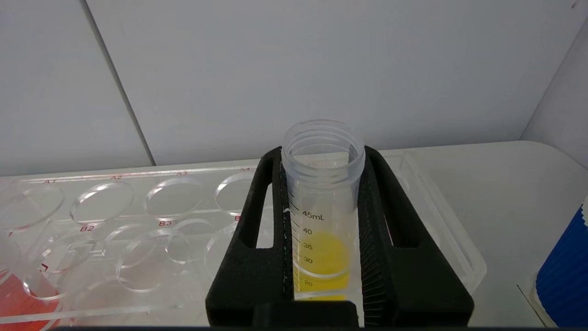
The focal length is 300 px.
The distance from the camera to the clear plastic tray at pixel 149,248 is 20.5 cm.
